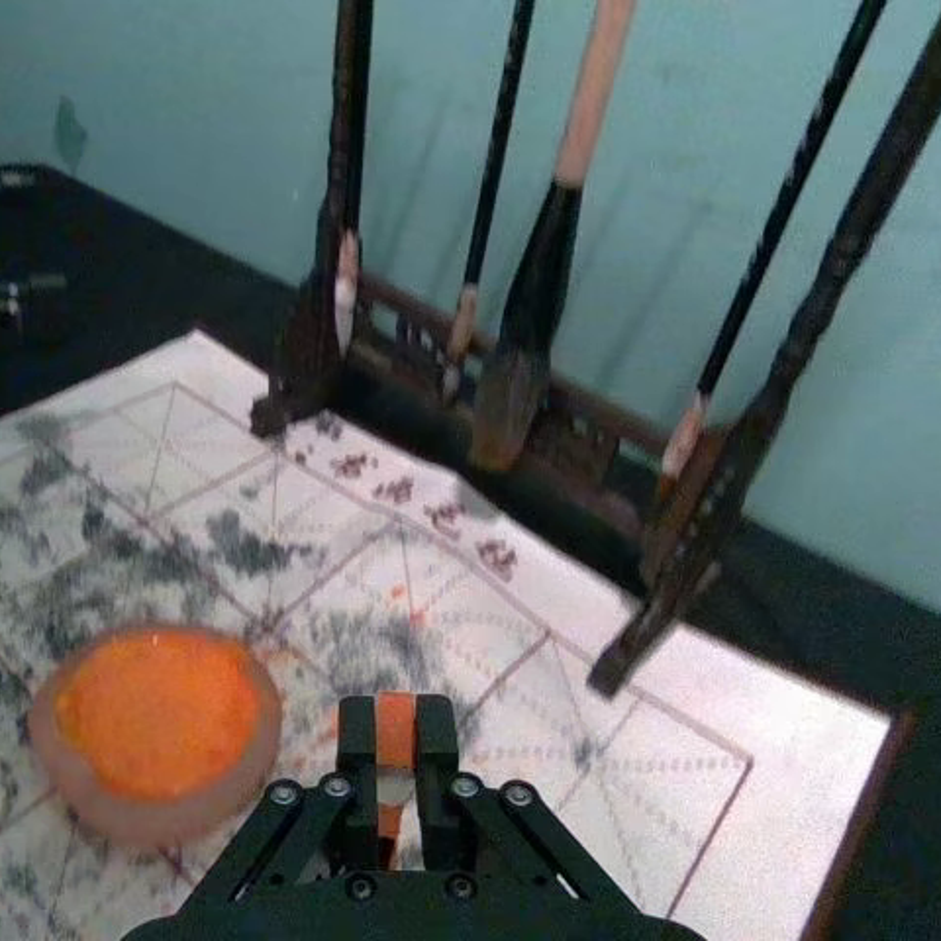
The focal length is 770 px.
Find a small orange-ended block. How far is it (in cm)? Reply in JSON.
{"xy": [395, 706], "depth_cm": 15.3}
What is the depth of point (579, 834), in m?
0.297
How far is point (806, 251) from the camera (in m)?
0.374
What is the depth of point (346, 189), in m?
0.397
